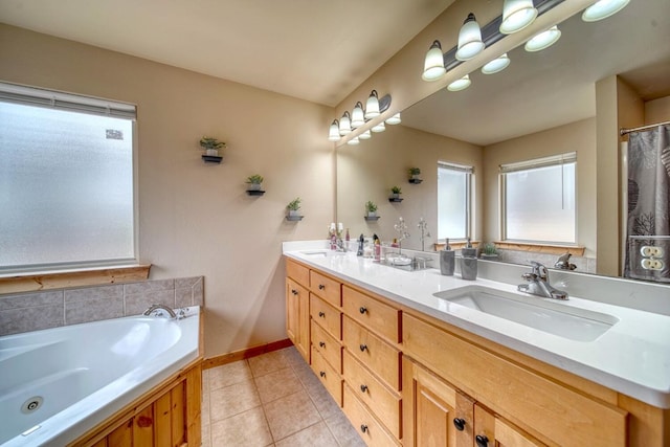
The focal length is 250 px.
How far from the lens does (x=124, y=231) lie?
186 cm

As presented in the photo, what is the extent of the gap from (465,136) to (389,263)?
897 millimetres

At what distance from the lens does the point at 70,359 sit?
1.51 m

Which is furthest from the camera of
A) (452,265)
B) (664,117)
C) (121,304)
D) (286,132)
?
(286,132)

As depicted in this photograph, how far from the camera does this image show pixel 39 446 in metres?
0.72

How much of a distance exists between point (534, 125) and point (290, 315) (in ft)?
6.90

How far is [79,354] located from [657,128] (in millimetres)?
2925

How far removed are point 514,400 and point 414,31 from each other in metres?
1.93

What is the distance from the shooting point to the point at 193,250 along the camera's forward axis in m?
2.00

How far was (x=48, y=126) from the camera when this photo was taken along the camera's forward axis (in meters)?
1.69

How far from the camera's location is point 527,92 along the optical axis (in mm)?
1109

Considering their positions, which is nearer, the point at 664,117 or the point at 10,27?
the point at 664,117

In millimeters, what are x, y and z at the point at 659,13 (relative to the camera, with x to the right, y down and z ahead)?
(1006, -654, 770)

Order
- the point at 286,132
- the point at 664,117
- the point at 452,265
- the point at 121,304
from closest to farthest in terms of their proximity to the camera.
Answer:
the point at 664,117, the point at 452,265, the point at 121,304, the point at 286,132

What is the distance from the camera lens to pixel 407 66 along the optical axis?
1700mm

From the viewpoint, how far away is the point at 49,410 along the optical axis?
4.25 feet

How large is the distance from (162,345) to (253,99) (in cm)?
201

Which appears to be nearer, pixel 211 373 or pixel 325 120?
pixel 211 373

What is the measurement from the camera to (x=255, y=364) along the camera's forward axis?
207cm

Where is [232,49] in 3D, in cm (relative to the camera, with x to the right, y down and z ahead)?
(-72, -123, 175)

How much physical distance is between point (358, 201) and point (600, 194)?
159 centimetres

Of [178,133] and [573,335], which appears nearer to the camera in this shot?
[573,335]

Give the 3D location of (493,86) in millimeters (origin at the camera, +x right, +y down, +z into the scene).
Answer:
(788, -682, 1232)
